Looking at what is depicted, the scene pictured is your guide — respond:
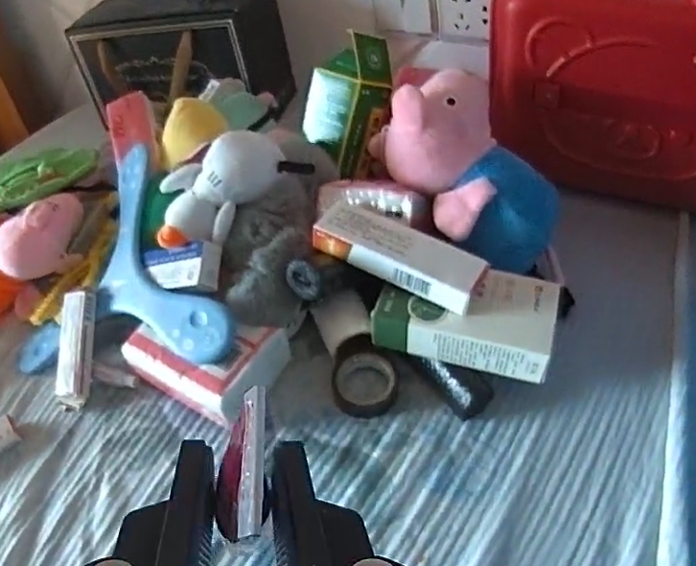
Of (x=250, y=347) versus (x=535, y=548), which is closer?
(x=535, y=548)

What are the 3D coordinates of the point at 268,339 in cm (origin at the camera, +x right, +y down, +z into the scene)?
(-6.5, 4.7, 48.9)

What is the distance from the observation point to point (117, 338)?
1.844 feet

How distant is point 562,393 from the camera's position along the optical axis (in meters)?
0.486

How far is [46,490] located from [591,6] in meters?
0.666

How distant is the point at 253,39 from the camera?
27.11 inches

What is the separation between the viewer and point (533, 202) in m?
0.496

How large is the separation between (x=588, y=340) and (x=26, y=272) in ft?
1.856

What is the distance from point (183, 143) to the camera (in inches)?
21.69

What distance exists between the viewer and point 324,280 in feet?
1.589

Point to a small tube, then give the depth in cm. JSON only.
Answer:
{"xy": [247, 473], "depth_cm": 10.8}

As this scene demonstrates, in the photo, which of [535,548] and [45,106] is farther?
[45,106]

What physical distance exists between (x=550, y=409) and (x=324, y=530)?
430 millimetres

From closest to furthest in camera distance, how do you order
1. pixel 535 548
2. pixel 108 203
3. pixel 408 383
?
1. pixel 535 548
2. pixel 408 383
3. pixel 108 203

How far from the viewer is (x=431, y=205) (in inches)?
20.05

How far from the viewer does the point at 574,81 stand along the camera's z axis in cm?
51.7

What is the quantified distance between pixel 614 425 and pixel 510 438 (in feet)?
0.313

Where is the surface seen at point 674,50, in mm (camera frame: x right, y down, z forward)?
(307, -209, 454)
